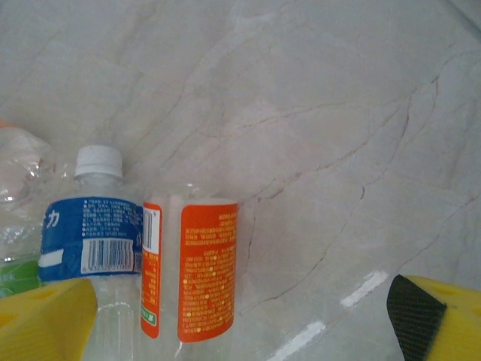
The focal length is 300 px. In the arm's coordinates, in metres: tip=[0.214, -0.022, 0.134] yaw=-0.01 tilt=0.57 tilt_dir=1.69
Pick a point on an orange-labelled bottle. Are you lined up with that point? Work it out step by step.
Orange-labelled bottle: at (197, 271)
Going straight down, the gripper lands at: (255, 248)
Offset right in the picture ≈ -0.029 m
Offset up in the picture ≈ -0.005 m
Picture right, in the arm's axes = (cos(yaw), sin(yaw)) = (cos(-0.01), sin(-0.01)) = (1.000, -0.010)
Picture up, in the arm's axes = (-sin(yaw), cos(yaw)) = (0.010, 1.000)
Move = offset right × picture right + offset up × picture up = -0.029 × (1.000, -0.010) + (-0.005) × (0.010, 1.000) = (-0.029, -0.005) m
New position = tip + move = (0.214, -0.022) + (-0.029, -0.005) = (0.185, -0.027) m
Length of the move = √((-0.029)² + (-0.005)²) = 0.029 m
Lined up (within 0.02 m)? 0.029 ≥ 0.02, so no
